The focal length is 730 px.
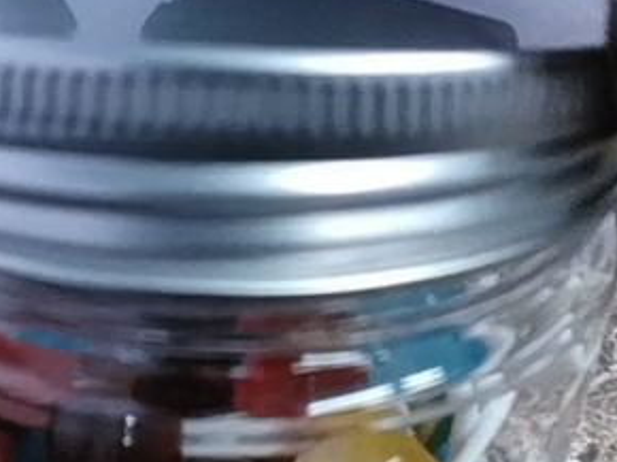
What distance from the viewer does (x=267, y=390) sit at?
5.4 centimetres

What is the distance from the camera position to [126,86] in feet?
0.13

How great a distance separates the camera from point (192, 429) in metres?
0.05

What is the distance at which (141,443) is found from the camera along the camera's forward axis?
0.05m

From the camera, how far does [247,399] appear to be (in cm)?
5.4

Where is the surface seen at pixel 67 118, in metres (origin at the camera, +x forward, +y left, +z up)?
(0.040, 0.014, 0.006)

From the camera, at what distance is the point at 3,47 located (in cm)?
3.9

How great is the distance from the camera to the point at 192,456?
5.5 cm

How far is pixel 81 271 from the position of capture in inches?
1.81

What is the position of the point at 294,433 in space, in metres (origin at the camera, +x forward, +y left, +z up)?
(0.056, 0.001, -0.016)

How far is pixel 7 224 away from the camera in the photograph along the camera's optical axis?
4.5 centimetres
